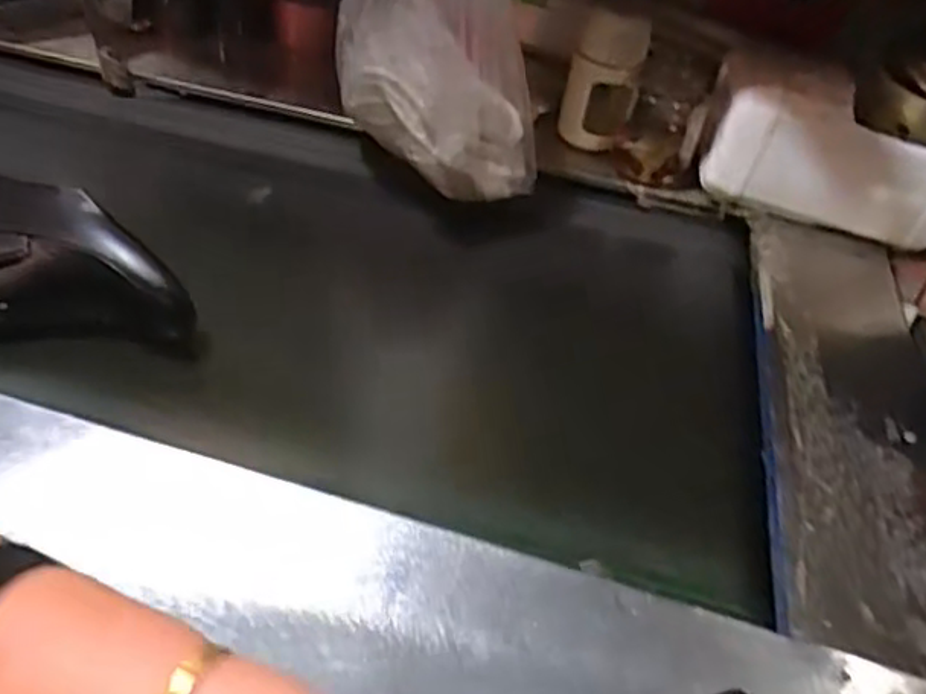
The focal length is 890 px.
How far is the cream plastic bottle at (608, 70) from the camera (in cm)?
96.6
